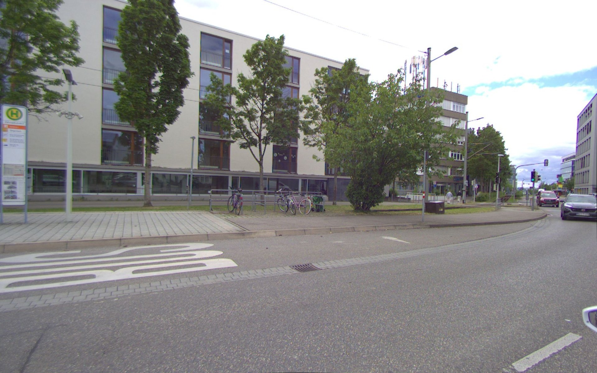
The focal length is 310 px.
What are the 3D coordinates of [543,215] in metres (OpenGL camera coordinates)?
(15.50, -1.62, -19.56)

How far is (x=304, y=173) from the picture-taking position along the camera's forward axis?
91.5 ft

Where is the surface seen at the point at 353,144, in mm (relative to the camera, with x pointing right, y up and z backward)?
(2192, 1795, -12839)

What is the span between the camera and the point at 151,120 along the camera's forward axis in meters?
16.1

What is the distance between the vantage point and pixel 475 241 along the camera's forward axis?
9.71m

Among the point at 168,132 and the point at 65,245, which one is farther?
the point at 168,132

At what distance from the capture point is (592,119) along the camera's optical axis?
200ft

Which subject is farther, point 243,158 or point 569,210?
point 243,158

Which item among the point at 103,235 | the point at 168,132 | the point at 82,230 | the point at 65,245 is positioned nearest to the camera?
the point at 65,245

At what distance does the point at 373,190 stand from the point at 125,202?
47.7 feet

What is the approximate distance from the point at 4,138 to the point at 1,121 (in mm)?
434

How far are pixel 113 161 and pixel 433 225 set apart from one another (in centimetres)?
2105

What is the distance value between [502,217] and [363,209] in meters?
7.30

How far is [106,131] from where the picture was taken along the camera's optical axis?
77.3 feet

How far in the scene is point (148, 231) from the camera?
304 inches

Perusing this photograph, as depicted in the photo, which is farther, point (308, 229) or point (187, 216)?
point (187, 216)

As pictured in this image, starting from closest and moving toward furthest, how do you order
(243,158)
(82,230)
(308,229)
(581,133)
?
(82,230), (308,229), (243,158), (581,133)

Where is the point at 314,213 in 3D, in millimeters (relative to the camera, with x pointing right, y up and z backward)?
(594, -1030, -13282)

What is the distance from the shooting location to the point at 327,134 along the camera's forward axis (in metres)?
14.7

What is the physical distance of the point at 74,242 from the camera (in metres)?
6.67

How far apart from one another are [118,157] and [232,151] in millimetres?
8710

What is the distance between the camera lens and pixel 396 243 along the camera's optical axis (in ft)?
28.1

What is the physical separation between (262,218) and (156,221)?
347 centimetres
